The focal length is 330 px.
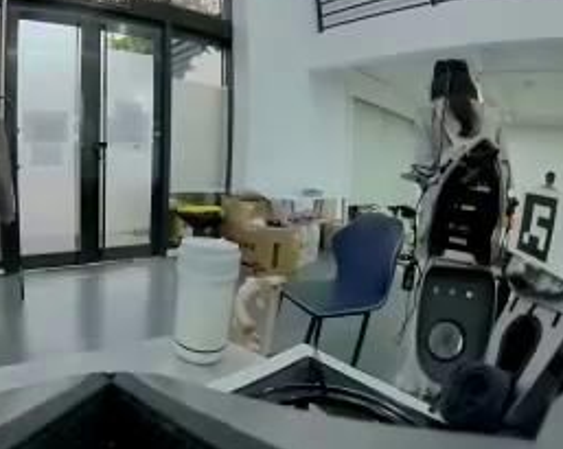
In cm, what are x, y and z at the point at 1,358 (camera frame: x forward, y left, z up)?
(118.9, 131.6, -73.3)

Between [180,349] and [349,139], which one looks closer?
[180,349]

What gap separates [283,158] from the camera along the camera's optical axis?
4077 millimetres

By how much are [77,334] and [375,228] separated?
1747mm

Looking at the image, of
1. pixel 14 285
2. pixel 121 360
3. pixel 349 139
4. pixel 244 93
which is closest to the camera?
pixel 121 360

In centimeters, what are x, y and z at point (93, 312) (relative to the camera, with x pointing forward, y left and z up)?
(192.0, 118.5, -61.4)

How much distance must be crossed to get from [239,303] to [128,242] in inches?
100.17

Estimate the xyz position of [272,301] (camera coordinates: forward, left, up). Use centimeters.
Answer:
(107.5, 2.0, -23.6)

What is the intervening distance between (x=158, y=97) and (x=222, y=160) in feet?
3.490

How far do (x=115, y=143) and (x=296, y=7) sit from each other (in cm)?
297.5

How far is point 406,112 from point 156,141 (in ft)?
17.222

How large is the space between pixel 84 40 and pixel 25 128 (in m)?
0.994

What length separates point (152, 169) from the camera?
309.6 cm

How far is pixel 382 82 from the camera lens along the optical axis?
227.58 inches

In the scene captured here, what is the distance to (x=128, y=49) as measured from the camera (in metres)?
2.682

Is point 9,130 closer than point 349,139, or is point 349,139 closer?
point 9,130

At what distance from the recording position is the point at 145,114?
2.943 metres

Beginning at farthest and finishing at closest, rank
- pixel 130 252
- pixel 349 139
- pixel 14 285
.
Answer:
pixel 349 139
pixel 130 252
pixel 14 285

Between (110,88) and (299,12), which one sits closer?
(110,88)

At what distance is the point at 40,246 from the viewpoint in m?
2.300

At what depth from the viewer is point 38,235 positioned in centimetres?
227.4

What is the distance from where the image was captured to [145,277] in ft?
8.806

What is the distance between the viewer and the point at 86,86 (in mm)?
2423
